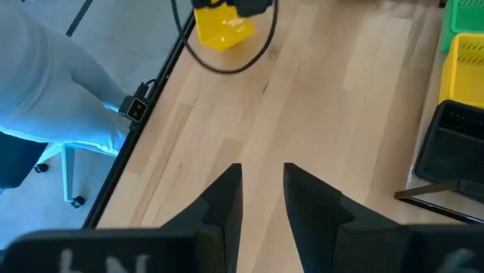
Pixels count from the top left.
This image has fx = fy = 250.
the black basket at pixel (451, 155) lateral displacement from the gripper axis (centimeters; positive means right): 30.2
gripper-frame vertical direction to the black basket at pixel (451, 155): down
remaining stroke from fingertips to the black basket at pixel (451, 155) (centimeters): 23.1
